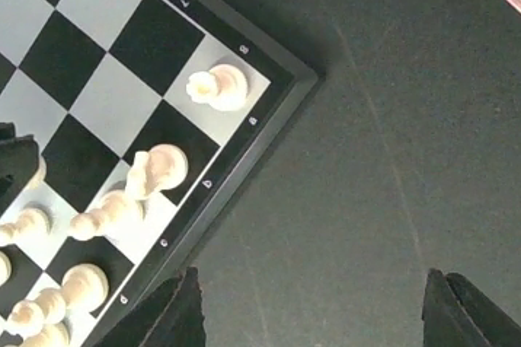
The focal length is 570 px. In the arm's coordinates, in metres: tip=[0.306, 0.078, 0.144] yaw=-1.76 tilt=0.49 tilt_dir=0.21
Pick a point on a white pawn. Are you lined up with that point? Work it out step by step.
White pawn: pixel (220, 86)
Going straight down, the gripper lands at: (380, 188)
Gap right in the image ≈ -0.056 m
Gap up in the image ≈ 0.041 m
Image right, in the arm's axes = (cos(yaw), sin(yaw)) = (cos(-1.76), sin(-1.76)) = (-0.188, -0.982)
Image up, in the arm's axes = (-sin(yaw), cos(yaw)) = (0.982, -0.188)
Move = gap right × image right + gap up × image up = -0.056 × (-0.188, -0.982) + 0.041 × (0.982, -0.188) = (0.051, 0.047) m
New position = tip + move = (0.306, 0.078) + (0.051, 0.047) = (0.357, 0.125) m
Length of the move = √(0.051² + 0.047²) = 0.069 m
Lined up (within 0.02 m)? 0.069 ≥ 0.02, so no
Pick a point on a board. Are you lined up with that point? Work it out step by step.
Board: pixel (26, 10)
Going straight down, the gripper lands at: (380, 188)
Gap right in the image ≈ -0.150 m
Gap up in the image ≈ 0.076 m
Image right, in the arm's axes = (cos(yaw), sin(yaw)) = (cos(-1.76), sin(-1.76)) = (-0.188, -0.982)
Image up, in the arm's axes = (-sin(yaw), cos(yaw)) = (0.982, -0.188)
Move = gap right × image right + gap up × image up = -0.150 × (-0.188, -0.982) + 0.076 × (0.982, -0.188) = (0.103, 0.133) m
New position = tip + move = (0.306, 0.078) + (0.103, 0.133) = (0.409, 0.211) m
Length of the move = √(0.103² + 0.133²) = 0.168 m
Lined up (within 0.02 m)? 0.168 ≥ 0.02, so no
